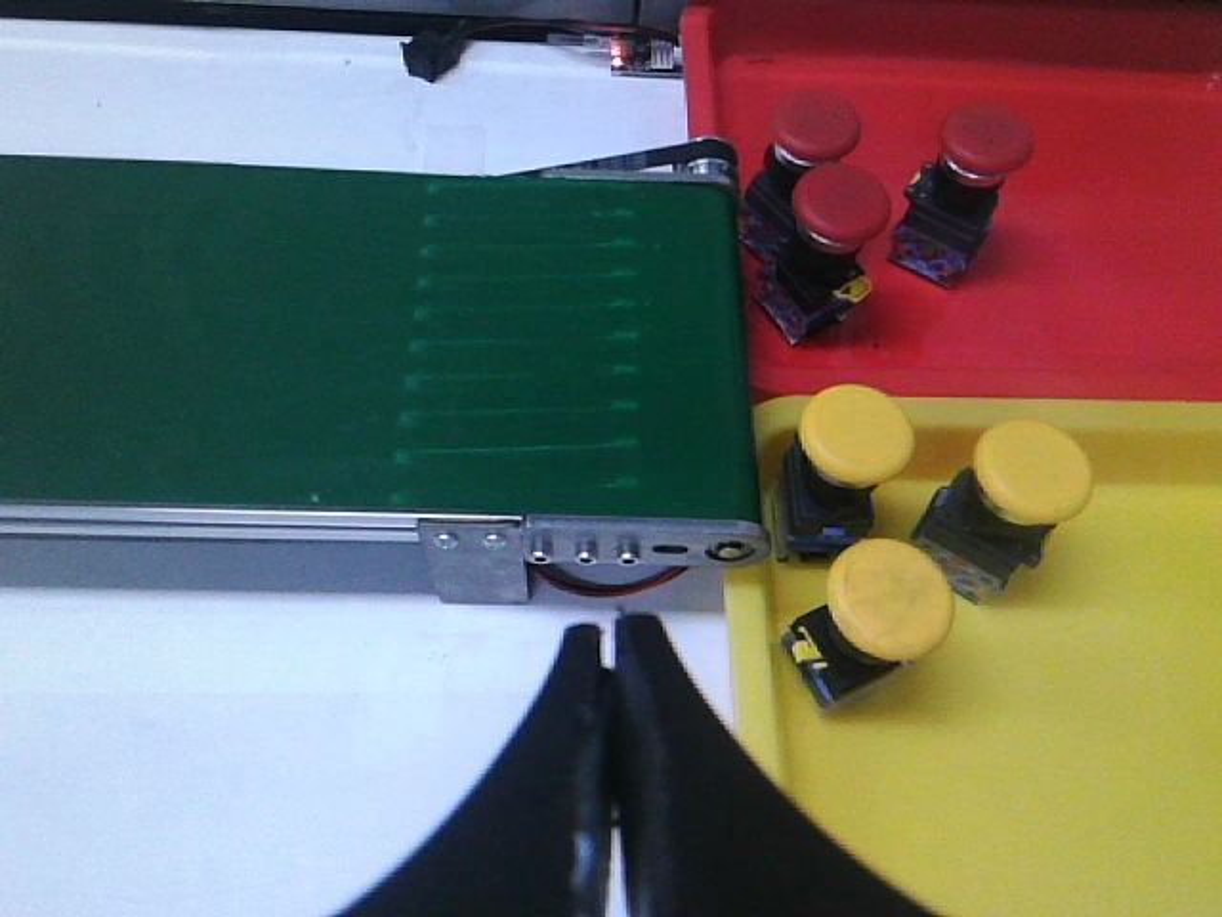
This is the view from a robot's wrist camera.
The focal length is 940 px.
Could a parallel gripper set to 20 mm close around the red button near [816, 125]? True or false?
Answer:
False
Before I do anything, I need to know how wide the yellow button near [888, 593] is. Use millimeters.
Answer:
37
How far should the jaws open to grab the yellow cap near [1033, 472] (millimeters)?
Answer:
36
